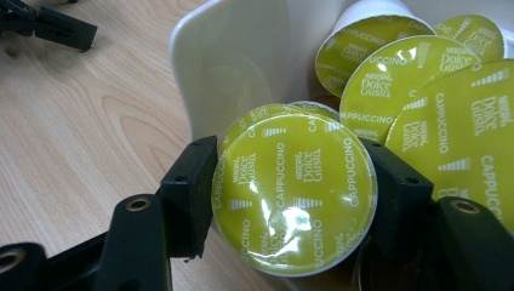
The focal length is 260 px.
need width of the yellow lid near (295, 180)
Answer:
Maybe 5.0 cm.
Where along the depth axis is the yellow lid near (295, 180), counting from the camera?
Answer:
It's about 8.1 cm away.
